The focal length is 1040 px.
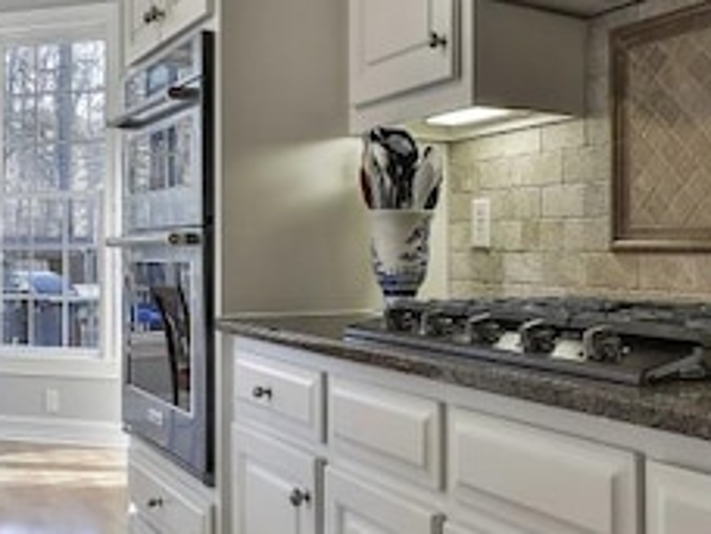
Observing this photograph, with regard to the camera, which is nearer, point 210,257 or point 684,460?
point 684,460

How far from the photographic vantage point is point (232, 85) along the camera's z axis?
2.44 meters

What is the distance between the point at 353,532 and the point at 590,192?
888 mm

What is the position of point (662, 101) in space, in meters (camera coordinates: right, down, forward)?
(0.59, -0.32, 2.01)

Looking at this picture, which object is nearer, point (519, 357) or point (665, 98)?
point (519, 357)

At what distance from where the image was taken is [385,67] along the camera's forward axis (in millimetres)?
2356

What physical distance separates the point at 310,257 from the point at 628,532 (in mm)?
1481

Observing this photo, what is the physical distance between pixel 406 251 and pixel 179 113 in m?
0.72

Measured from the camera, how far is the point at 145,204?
2.90 meters

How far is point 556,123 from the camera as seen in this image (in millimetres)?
2307

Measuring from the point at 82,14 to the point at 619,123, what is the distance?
4151 millimetres

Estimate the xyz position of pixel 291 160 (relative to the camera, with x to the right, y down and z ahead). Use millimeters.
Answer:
(-154, -257, 2517)

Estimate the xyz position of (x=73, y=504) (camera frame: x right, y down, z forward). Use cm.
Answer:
(-117, 98, 435)

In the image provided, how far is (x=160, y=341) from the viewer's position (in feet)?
9.17

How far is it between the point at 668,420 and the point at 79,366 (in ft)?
16.1

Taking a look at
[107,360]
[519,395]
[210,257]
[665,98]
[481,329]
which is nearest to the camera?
[519,395]

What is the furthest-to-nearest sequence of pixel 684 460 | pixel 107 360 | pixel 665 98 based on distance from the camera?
pixel 107 360 > pixel 665 98 > pixel 684 460

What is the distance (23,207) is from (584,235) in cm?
425

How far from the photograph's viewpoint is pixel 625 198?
2100 millimetres

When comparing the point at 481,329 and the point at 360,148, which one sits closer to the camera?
the point at 481,329

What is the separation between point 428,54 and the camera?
2.18m

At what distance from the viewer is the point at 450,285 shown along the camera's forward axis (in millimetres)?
2663

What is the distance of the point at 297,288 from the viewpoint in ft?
8.31
